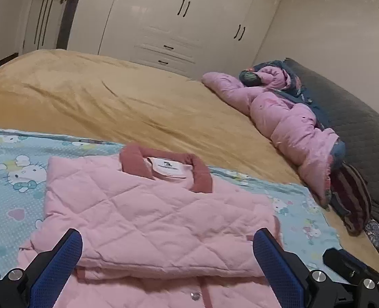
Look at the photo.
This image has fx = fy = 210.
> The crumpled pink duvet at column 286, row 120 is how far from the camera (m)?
About 1.03m.
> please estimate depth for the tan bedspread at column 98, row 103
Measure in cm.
About 70cm.
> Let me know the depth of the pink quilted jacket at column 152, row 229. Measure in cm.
About 29cm.
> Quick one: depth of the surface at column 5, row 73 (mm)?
About 632mm.
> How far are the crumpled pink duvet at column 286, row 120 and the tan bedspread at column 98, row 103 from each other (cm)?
About 90cm.
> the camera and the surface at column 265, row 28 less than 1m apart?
Nope.
